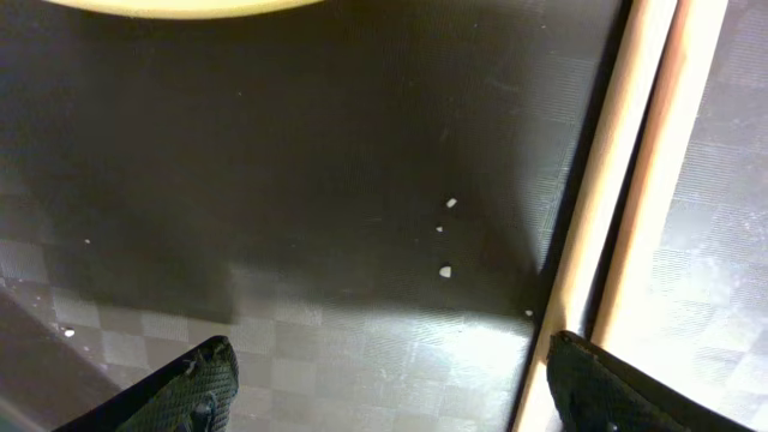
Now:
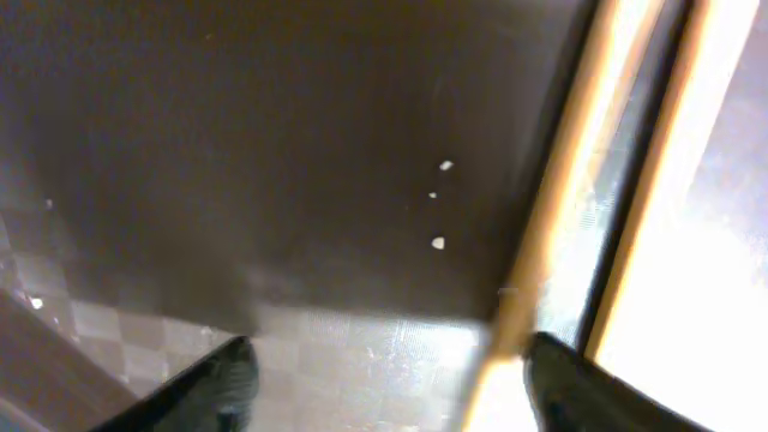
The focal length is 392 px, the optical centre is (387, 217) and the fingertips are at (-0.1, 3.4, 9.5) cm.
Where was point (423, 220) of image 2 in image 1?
[429, 250]
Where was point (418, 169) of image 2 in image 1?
[423, 205]
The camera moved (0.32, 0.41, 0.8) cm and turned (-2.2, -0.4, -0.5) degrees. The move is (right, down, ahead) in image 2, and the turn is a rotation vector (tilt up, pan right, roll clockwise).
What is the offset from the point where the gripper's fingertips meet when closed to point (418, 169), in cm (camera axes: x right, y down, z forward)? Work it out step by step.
In image 1: (423, 205)
Lens distortion: small
Without the rotation = (423, 205) rotated by (2.2, 0.4, 0.5) degrees = (426, 190)
Shift in y = 190 - 169 = 21 px
Pixels from centre = 190 - 217 = -27 px
Depth = (focal length * move down - pixels from centre * move ahead) / shift = (392 * 0.41 - (-27) * 0.8) / 21 = (160.72 - (-21.6)) / 21 = 182.32 / 21 = 8.7 cm
Right of the camera = (x - centre x) * depth / focal length = (418 - 387) * 8.7 / 392 = 0.7 cm
Down from the camera = (y - centre y) * depth / focal length = (169 - 217) * 8.7 / 392 = -1.1 cm
Offset = (right, down, depth) - fingertips = (0.7, -1.1, 8.7) - (-0.1, 3.4, 9.5) = (0.8, -4.5, -0.8) cm
Would the fingertips close on that exact spot? no
